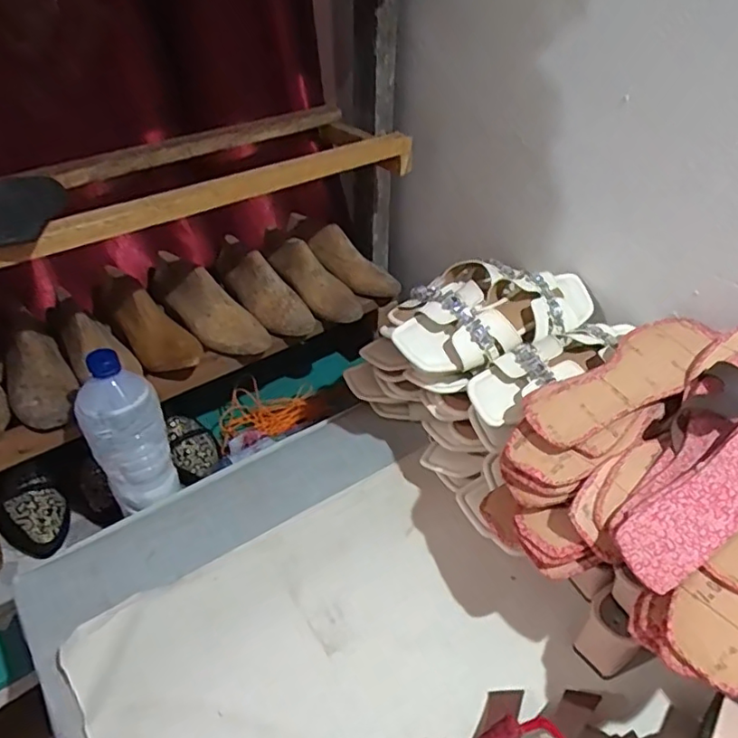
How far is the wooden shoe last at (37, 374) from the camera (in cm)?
70.2
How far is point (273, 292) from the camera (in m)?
0.856
